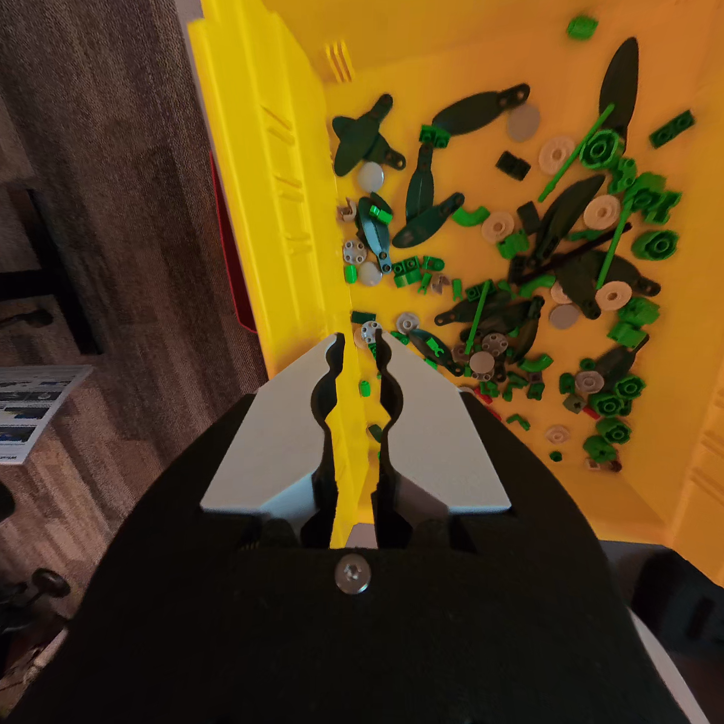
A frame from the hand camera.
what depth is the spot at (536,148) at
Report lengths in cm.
16.4cm

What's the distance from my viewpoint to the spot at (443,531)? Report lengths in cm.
5.9cm

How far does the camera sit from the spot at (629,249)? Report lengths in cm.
17.4cm

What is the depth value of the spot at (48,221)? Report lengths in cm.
101.8cm

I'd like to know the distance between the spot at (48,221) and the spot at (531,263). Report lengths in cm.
148.1cm

